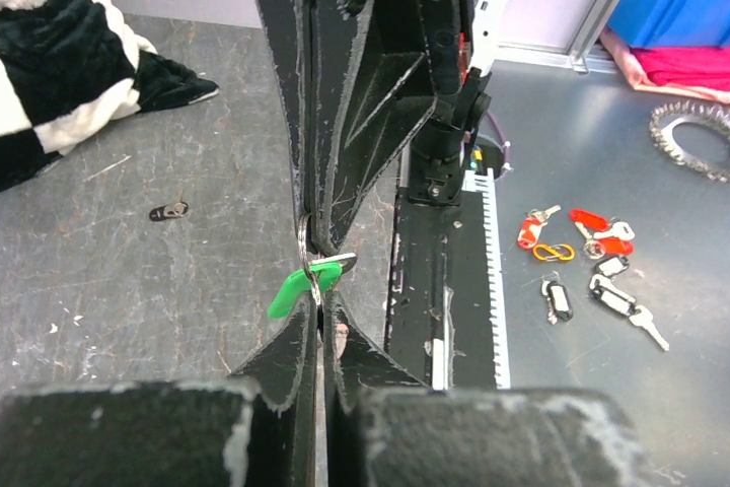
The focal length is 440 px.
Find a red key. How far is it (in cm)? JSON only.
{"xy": [593, 220], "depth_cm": 56.5}
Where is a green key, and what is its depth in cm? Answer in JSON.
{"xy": [327, 268], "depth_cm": 15.0}
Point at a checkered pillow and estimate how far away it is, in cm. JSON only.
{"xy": [17, 71], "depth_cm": 48.6}
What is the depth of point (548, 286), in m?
0.508
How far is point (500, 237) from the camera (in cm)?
54.9
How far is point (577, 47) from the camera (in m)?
0.760
